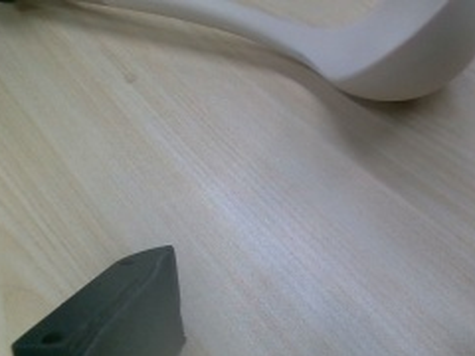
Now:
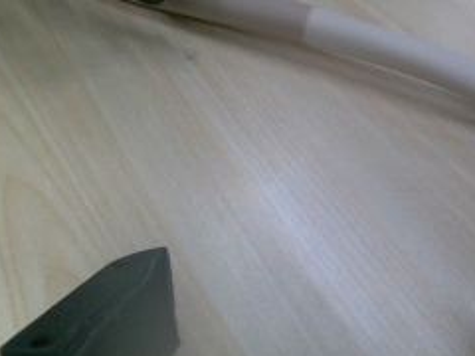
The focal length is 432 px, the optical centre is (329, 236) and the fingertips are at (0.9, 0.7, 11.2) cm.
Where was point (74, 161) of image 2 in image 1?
[24, 186]
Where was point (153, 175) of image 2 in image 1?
[101, 190]
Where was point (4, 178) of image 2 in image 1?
out of view
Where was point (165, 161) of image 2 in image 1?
[112, 176]
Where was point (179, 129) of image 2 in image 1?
[123, 146]
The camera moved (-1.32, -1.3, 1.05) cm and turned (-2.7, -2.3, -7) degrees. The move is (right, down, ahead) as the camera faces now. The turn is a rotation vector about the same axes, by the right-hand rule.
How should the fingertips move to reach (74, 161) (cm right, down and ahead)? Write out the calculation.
Match in image 1: (24, 186)
Lens distortion: small
Without the rotation = (24, 186) rotated by (2.7, 2.3, 7) degrees = (56, 132)
Shift in y = 132 - 161 = -29 px
Pixels from centre = 132 - 236 = -104 px
Depth = (focal length · move down - pixels from centre · move ahead) / shift = (432 · (-1.3) - (-104) · 1.05) / (-29) = (-561.6 - (-109.2)) / (-29) = -452.4 / (-29) = 15.6 cm
Right of the camera = (x - centre x) · depth / focal length = (74 - 329) · 15.6 / 432 = -9.2 cm
Down from the camera = (y - centre y) · depth / focal length = (161 - 236) · 15.6 / 432 = -2.7 cm
Offset = (right, down, depth) - fingertips = (-9.2, -2.7, 15.6) - (0.9, 0.7, 11.2) = (-10.1, -3.4, 4.4) cm
Between the fingers? no
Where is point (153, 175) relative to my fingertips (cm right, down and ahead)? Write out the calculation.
Match in image 1: (101, 190)
Lens distortion: small
Without the rotation = (101, 190) rotated by (2.7, 2.3, 7) degrees = (129, 144)
Shift in y = 144 - 175 = -31 px
Pixels from centre = 144 - 236 = -92 px
Depth = (focal length · move down - pixels from centre · move ahead) / shift = (432 · (-1.3) - (-92) · 1.05) / (-31) = (-561.6 - (-96.6)) / (-31) = -465 / (-31) = 15.0 cm
Right of the camera = (x - centre x) · depth / focal length = (153 - 329) · 15.0 / 432 = -6.1 cm
Down from the camera = (y - centre y) · depth / focal length = (175 - 236) · 15.0 / 432 = -2.1 cm
Offset = (right, down, depth) - fingertips = (-6.1, -2.1, 15.0) - (0.9, 0.7, 11.2) = (-7.0, -2.8, 3.8) cm
Between the fingers? no
